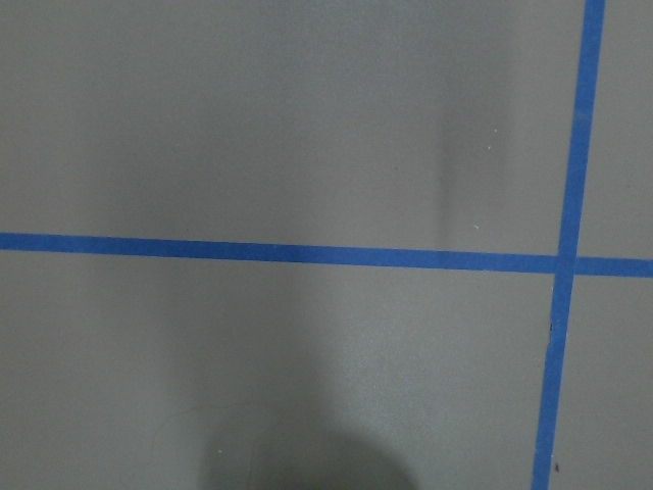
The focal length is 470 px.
Operator: I want to know how far the surface at (590, 333) is from the camera.
Robot: 0.261 m
Operator: I'm wondering how far the surface at (128, 323) is from the surface at (526, 306).
Robot: 0.226 m
Operator: In this picture, how far from the camera is the surface at (572, 409)?
Robot: 0.268 m
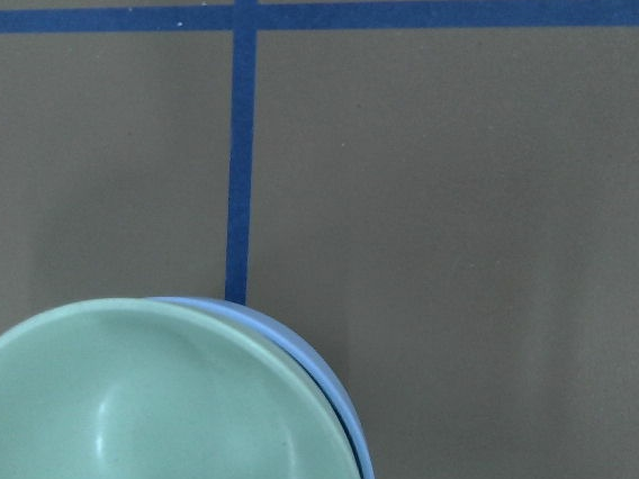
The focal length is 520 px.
Operator: I want to know how far the surface at (496, 161) is from the camera.
Robot: 0.197 m
Operator: I'm wondering how far the surface at (120, 419) is from the surface at (480, 207).
Robot: 0.158 m
Operator: In this picture, how far from the camera is the surface at (480, 207)?
Robot: 0.200 m
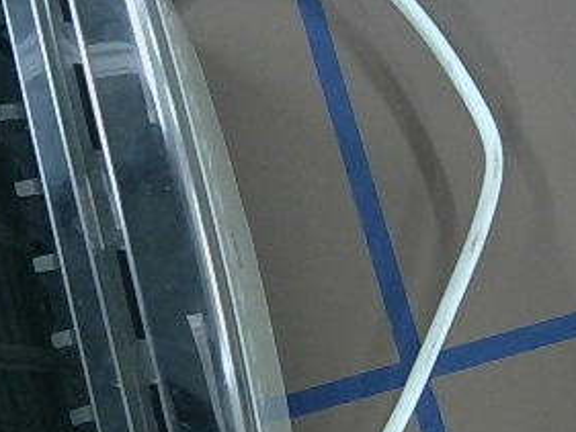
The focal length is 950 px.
Operator: I want to know how far the surface at (458, 408) is from the camera.
Robot: 0.385 m
Operator: I'm wondering how far the surface at (288, 316) is from the surface at (492, 408).
Robot: 0.093 m
Operator: In this picture, how far from the camera is the surface at (492, 328)?
Robot: 0.390 m
